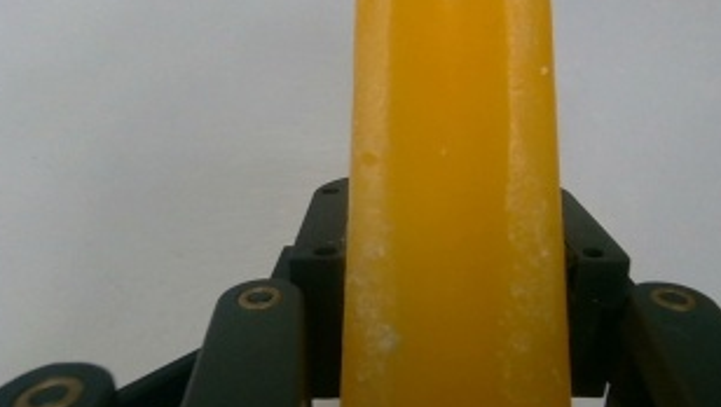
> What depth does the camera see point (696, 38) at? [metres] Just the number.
0.195
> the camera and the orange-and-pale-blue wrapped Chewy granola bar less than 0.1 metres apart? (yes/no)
Not in the image
